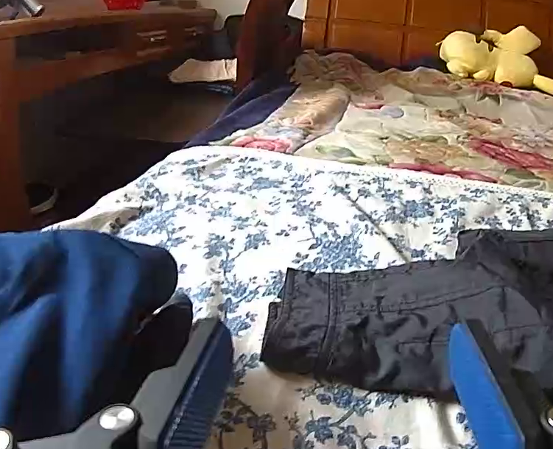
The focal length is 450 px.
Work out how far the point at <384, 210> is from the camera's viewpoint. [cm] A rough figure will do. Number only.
59
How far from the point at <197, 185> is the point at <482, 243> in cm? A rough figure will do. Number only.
38
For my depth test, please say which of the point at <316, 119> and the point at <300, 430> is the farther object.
point at <316, 119>
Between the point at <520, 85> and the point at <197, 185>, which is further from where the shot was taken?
point at <520, 85>
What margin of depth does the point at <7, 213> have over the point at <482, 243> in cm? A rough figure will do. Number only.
50
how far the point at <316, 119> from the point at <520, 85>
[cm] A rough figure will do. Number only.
97
